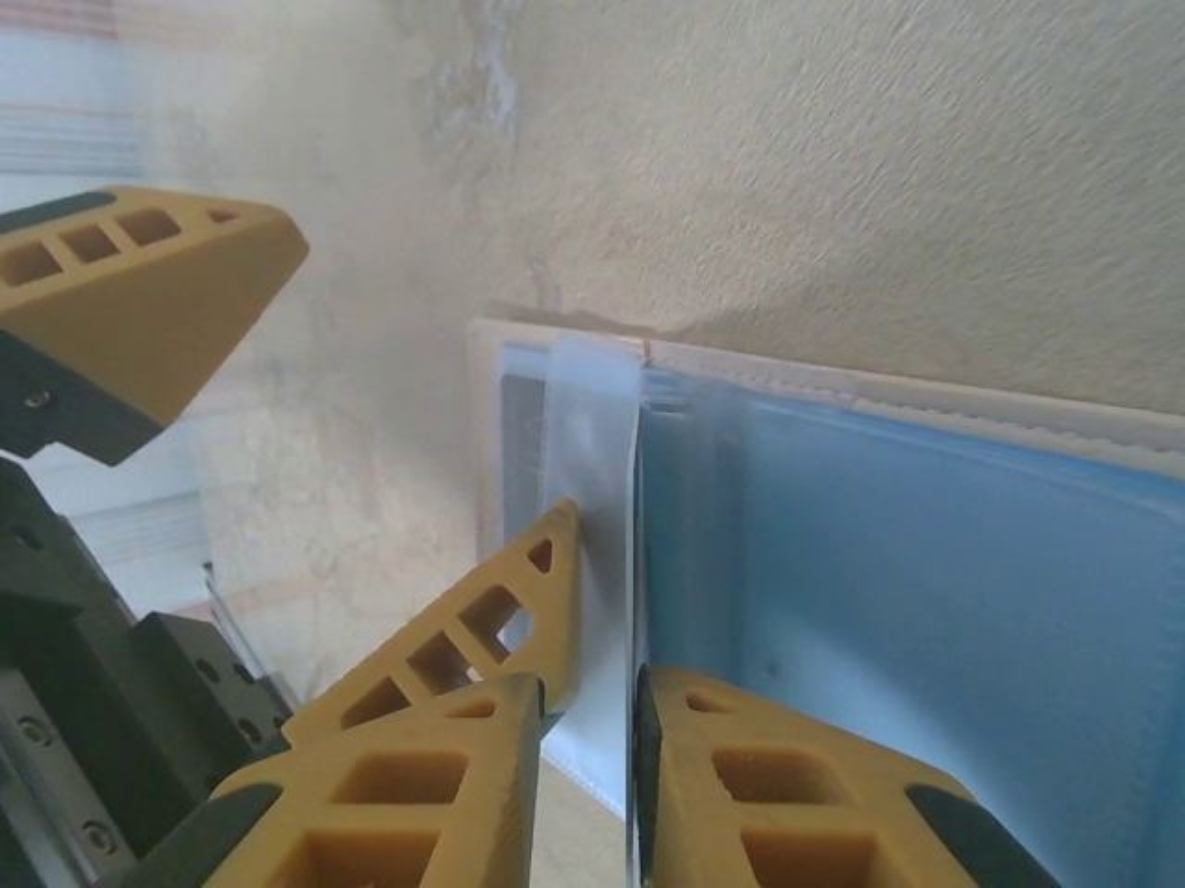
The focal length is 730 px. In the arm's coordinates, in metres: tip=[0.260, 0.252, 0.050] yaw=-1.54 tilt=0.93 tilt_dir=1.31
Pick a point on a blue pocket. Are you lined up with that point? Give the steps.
Blue pocket: pixel (926, 555)
Going straight down, the gripper lands at: (777, 620)
Gap right in the picture: about 0.023 m
Gap up in the picture: about 0.018 m
Picture right, in the arm's axes = (cos(yaw), sin(yaw)) = (cos(-1.54), sin(-1.54)) = (0.031, -1.000)
Picture up, in the arm's axes = (-sin(yaw), cos(yaw)) = (1.000, 0.031)
Move = gap right * picture right + gap up * picture up = 0.023 * (0.031, -1.000) + 0.018 * (1.000, 0.031) = (0.019, -0.022) m
Goal = tip + move = (0.260, 0.252) + (0.019, -0.022) = (0.279, 0.230) m
Distance to move = sqrt(0.019^2 + (-0.022)^2) = 0.029 m
Lined up (within 0.02 m)? 0.029 >= 0.02, so no
